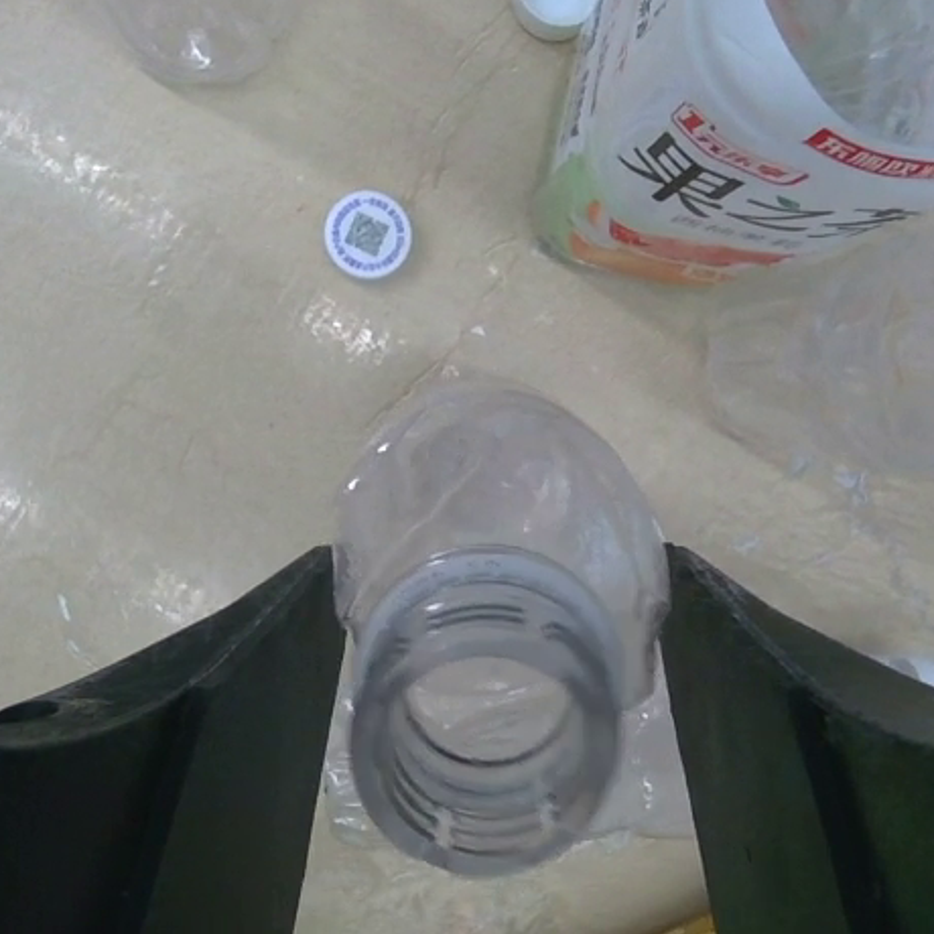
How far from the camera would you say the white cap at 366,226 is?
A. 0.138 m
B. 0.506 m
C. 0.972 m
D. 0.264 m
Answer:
D
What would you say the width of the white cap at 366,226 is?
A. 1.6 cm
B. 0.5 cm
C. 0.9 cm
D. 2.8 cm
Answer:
D
